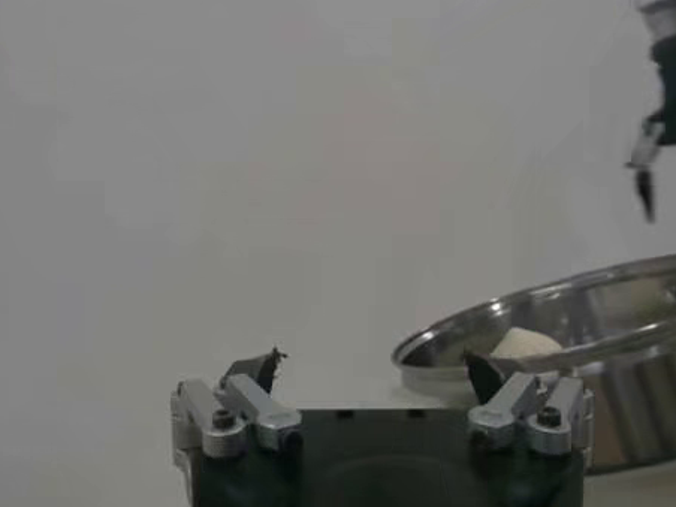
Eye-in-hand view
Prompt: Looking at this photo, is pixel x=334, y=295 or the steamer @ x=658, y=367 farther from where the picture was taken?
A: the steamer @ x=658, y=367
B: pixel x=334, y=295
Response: B

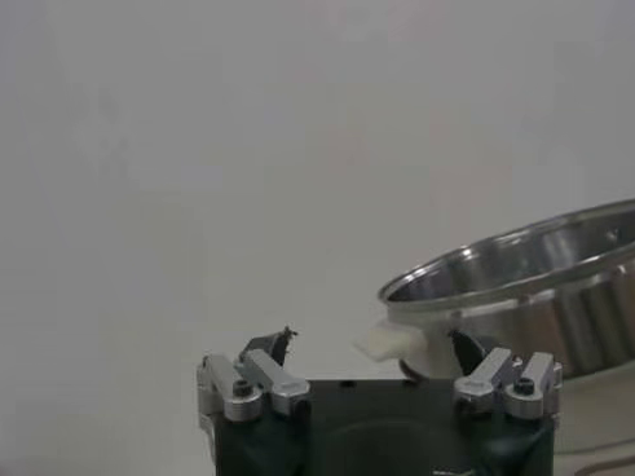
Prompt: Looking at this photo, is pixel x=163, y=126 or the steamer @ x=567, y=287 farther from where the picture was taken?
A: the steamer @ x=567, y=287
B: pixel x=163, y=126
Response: B

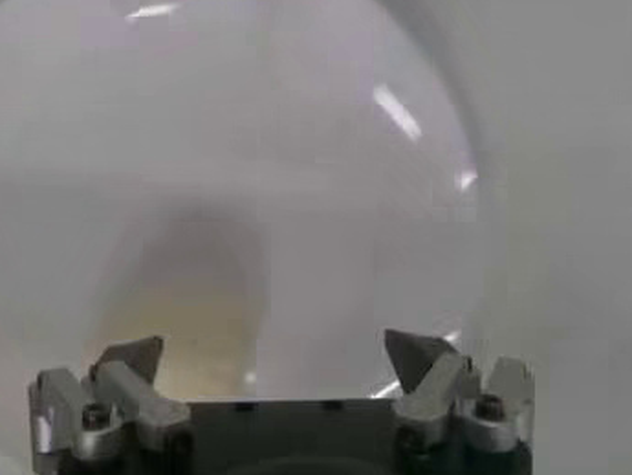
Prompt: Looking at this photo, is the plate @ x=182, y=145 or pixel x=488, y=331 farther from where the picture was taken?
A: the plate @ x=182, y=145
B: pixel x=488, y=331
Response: B

